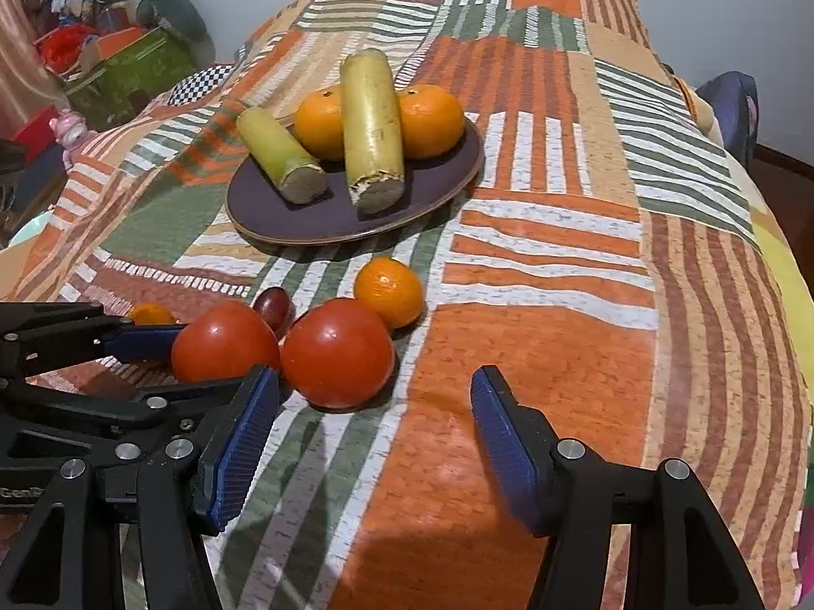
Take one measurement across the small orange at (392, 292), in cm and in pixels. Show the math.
Real size ~ 3.5 cm
Endpoints: (364, 266), (419, 317)
Apparent size = sqrt((419 - 364)**2 + (317 - 266)**2) = 75 px
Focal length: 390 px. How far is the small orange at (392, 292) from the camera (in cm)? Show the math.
Depth = focal length * real size / apparent size = 390 * 3.5 / 75 = 18.2 cm
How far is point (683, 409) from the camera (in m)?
0.124
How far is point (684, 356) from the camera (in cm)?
13.7
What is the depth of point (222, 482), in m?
0.065
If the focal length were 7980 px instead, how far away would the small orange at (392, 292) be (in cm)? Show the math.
Depth = focal length * real size / apparent size = 7980 * 3.5 / 75 = 372.4 cm
